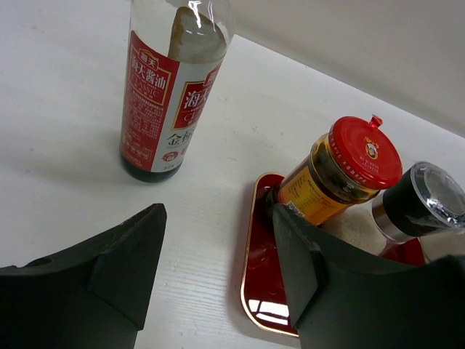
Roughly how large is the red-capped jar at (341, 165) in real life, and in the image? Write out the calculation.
Physical size ~ 11.1 cm
Edges: (277, 198), (390, 141)
Size in the image = sqrt((390 - 277)**2 + (198 - 141)**2) = 127 px
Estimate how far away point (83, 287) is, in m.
0.068
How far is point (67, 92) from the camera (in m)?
0.310
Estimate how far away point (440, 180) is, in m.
0.237
